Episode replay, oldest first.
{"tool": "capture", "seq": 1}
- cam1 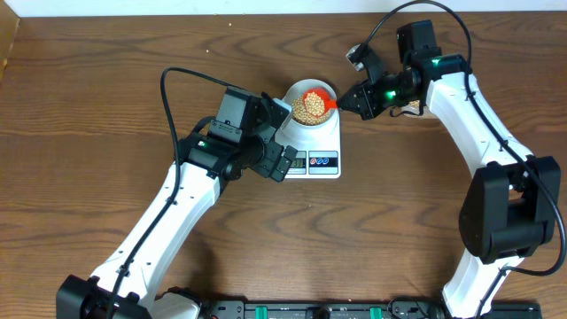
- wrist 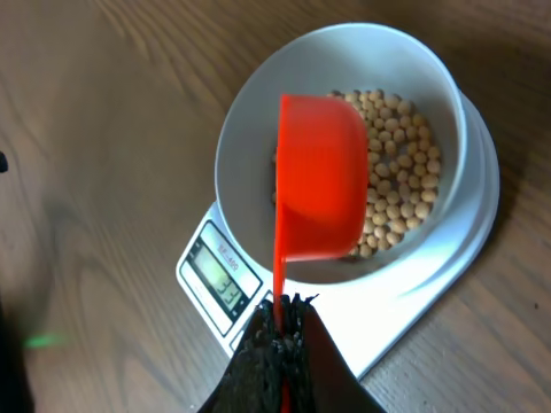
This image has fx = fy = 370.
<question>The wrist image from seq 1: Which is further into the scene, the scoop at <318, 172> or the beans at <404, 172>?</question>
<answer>beans</answer>
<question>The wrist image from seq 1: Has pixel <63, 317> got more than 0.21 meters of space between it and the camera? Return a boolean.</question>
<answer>true</answer>
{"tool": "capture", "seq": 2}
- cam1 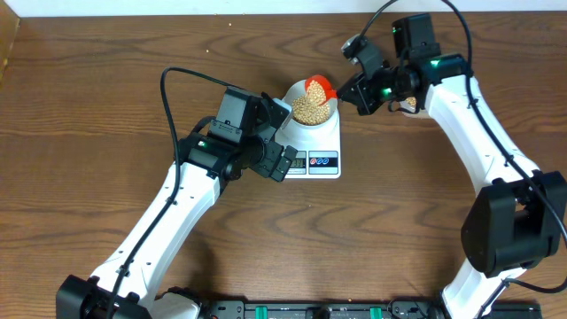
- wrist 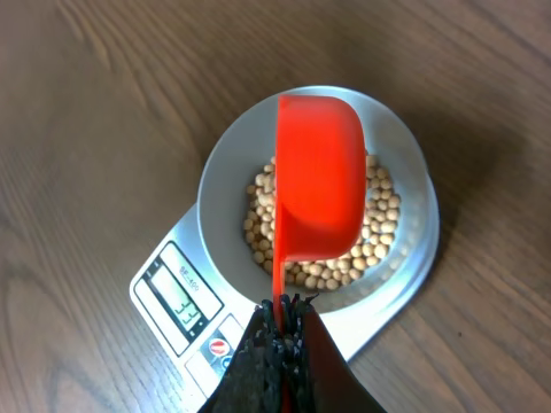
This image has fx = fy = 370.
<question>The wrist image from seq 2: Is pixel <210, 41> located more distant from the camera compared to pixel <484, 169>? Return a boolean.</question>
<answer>true</answer>
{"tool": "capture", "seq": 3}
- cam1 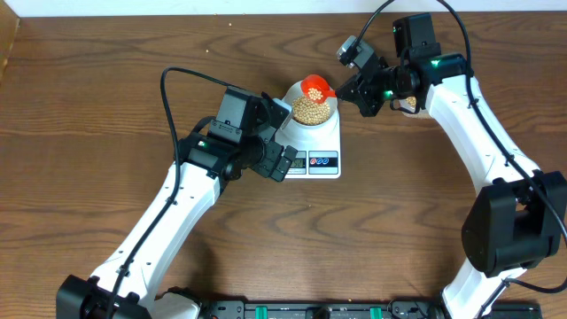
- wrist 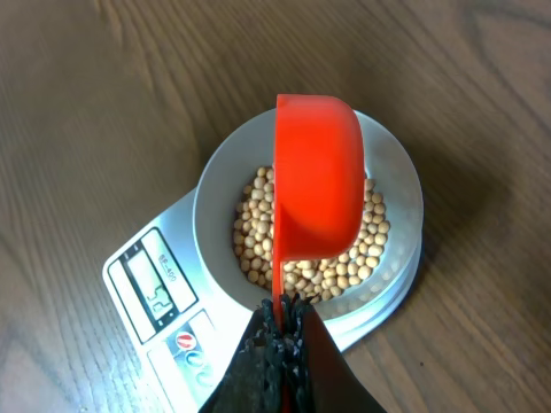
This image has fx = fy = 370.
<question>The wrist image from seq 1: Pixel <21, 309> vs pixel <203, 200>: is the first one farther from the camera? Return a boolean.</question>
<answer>true</answer>
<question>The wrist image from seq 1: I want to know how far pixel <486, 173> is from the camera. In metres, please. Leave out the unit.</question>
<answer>0.176</answer>
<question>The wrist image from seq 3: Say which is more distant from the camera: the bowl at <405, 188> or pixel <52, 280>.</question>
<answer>pixel <52, 280></answer>
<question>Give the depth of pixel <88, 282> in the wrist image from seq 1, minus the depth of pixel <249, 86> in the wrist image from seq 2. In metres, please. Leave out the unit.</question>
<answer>0.070</answer>
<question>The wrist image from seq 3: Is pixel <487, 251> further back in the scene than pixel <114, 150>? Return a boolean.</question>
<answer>false</answer>
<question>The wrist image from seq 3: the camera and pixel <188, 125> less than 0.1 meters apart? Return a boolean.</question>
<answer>false</answer>
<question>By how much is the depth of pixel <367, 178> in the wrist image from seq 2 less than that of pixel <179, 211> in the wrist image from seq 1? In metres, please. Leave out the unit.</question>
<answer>0.109</answer>
